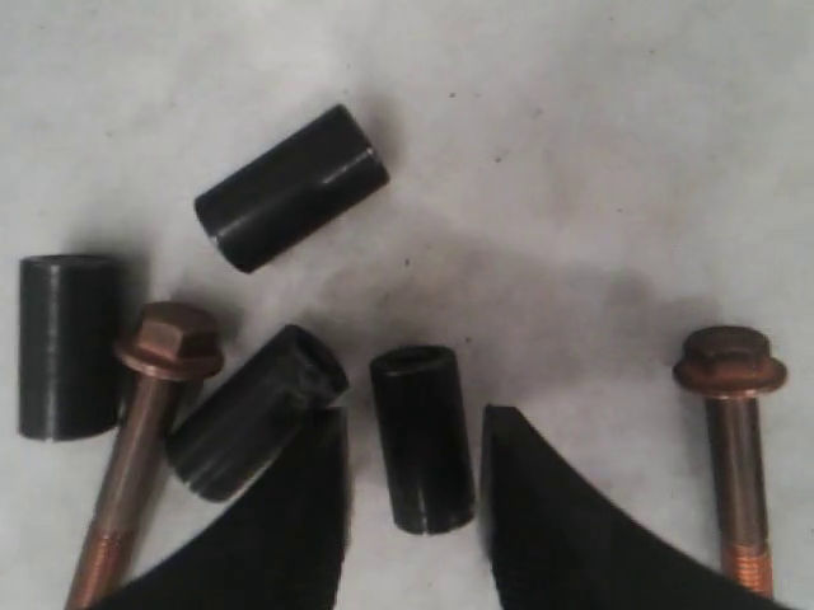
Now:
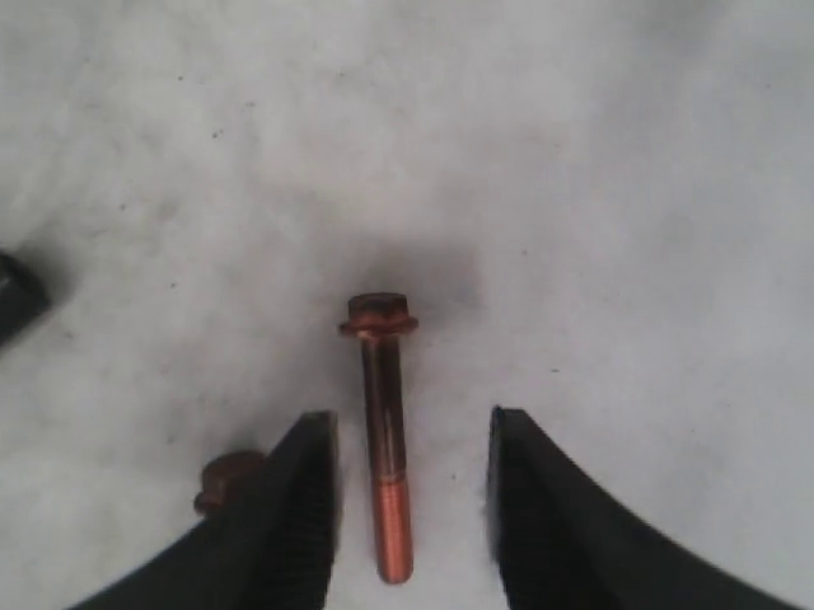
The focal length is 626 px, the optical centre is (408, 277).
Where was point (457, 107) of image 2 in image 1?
[792, 84]
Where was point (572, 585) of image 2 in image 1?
on the gripper
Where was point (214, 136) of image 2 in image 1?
[488, 176]
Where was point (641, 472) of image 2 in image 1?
out of view
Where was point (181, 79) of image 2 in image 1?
[445, 113]
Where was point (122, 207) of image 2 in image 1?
[397, 275]
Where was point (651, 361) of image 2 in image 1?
out of view
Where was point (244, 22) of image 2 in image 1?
[512, 24]
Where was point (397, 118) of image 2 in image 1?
[712, 114]
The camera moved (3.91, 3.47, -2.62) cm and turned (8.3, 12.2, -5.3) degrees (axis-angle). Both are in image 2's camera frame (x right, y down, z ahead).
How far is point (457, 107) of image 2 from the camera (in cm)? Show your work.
Match in image 1: (792, 84)
Lens distortion: small
Without the rotation = (792, 84) rotated by (-8.3, -12.2, 5.3) degrees = (630, 219)
Parallax in x = 630 - 457 = 173 px
Pixels from centre = 630 - 408 = 222 px
Depth = (focal length * move right - pixels from centre * move ahead) / parallax = (626 * 3.91 - 222 * (-2.62)) / 173 = (2447.66 - (-581.64)) / 173 = 3029.3 / 173 = 17.5 cm
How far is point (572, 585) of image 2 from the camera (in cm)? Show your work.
Match in image 1: it moves with the camera, so can't triangulate
Depth by eye: about 6.7 cm
